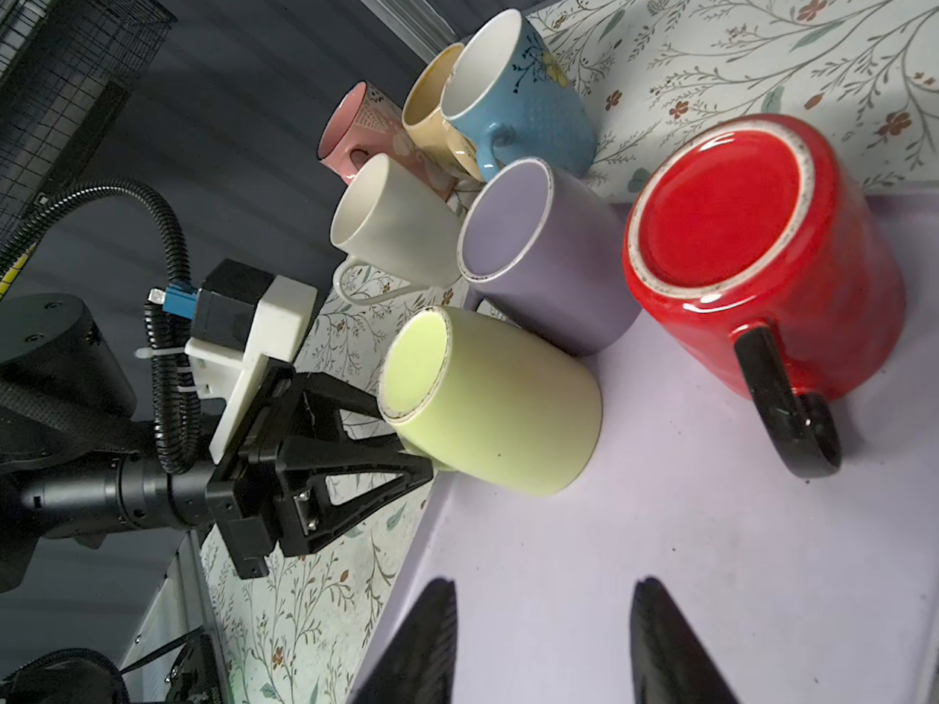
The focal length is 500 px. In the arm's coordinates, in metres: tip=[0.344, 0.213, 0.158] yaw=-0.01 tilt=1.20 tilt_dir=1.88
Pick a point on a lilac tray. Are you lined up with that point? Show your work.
Lilac tray: at (811, 576)
Where the gripper would land if lowered vertically: (787, 648)
Gap right in the image ≈ 0.015 m
Gap up in the image ≈ 0.021 m
Image right, in the arm's axes = (cos(yaw), sin(yaw)) = (cos(-0.01), sin(-0.01)) = (1.000, -0.010)
Image up, in the arm's axes = (-sin(yaw), cos(yaw)) = (0.010, 1.000)
Move = gap right * image right + gap up * image up = 0.015 * (1.000, -0.010) + 0.021 * (0.010, 1.000) = (0.015, 0.021) m
New position = tip + move = (0.344, 0.213) + (0.015, 0.021) = (0.359, 0.234) m
Length of the move = sqrt(0.015^2 + 0.021^2) = 0.026 m
Lined up (within 0.02 m)? 0.026 >= 0.02, so no
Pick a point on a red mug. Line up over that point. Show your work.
Red mug: at (761, 268)
Where the gripper would land if lowered vertically: (787, 648)
Gap right in the image ≈ 0.046 m (measured parallel to the ground, though from here the point appears left of the landing spot)
Gap up in the image ≈ 0.088 m
Image right, in the arm's axes = (cos(yaw), sin(yaw)) = (cos(-0.01), sin(-0.01)) = (1.000, -0.010)
Image up, in the arm's axes = (-sin(yaw), cos(yaw)) = (0.010, 1.000)
Move = gap right * image right + gap up * image up = 0.046 * (1.000, -0.010) + 0.088 * (0.010, 1.000) = (0.047, 0.088) m
New position = tip + move = (0.344, 0.213) + (0.047, 0.088) = (0.391, 0.301) m
Length of the move = sqrt(0.047^2 + 0.088^2) = 0.100 m
Already lined up (within 0.02 m)? 0.100 >= 0.02, so no
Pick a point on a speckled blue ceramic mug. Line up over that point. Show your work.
Speckled blue ceramic mug: at (513, 103)
Where the gripper would land if lowered vertically: (787, 648)
Gap right in the image ≈ -0.066 m
Gap up in the image ≈ 0.283 m
Image right, in the arm's axes = (cos(yaw), sin(yaw)) = (cos(-0.01), sin(-0.01)) = (1.000, -0.010)
Image up, in the arm's axes = (-sin(yaw), cos(yaw)) = (0.010, 1.000)
Move = gap right * image right + gap up * image up = -0.066 * (1.000, -0.010) + 0.283 * (0.010, 1.000) = (-0.063, 0.284) m
New position = tip + move = (0.344, 0.213) + (-0.063, 0.284) = (0.281, 0.497) m
Length of the move = sqrt((-0.063)^2 + 0.284^2) = 0.291 m
Already lined up (within 0.02 m)? 0.291 >= 0.02, so no
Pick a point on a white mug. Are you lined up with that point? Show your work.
White mug: at (393, 225)
Where the gripper would land if lowered vertically: (787, 648)
Gap right in the image ≈ -0.199 m
Gap up in the image ≈ 0.272 m
Image right, in the arm's axes = (cos(yaw), sin(yaw)) = (cos(-0.01), sin(-0.01)) = (1.000, -0.010)
Image up, in the arm's axes = (-sin(yaw), cos(yaw)) = (0.010, 1.000)
Move = gap right * image right + gap up * image up = -0.199 * (1.000, -0.010) + 0.272 * (0.010, 1.000) = (-0.196, 0.274) m
New position = tip + move = (0.344, 0.213) + (-0.196, 0.274) = (0.148, 0.487) m
Length of the move = sqrt((-0.196)^2 + 0.274^2) = 0.337 m
Lined up (within 0.02 m)? 0.337 >= 0.02, so no
